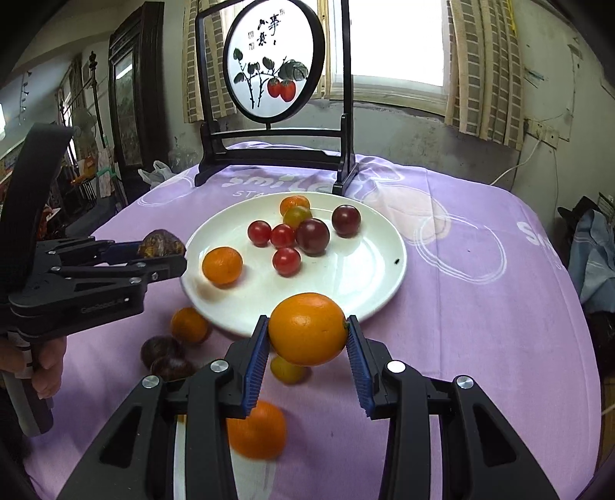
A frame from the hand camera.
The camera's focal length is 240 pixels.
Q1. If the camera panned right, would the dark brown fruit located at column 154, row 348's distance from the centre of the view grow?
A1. Yes.

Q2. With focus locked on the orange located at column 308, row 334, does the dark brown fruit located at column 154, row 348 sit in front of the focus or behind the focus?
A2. Behind the focus.

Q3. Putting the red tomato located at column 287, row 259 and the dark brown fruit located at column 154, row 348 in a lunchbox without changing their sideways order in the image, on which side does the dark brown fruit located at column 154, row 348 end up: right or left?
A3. Left.

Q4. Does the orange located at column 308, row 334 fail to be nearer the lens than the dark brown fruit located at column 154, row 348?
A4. No.

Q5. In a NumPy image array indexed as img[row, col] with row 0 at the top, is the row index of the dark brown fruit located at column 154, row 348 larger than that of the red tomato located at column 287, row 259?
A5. Yes.

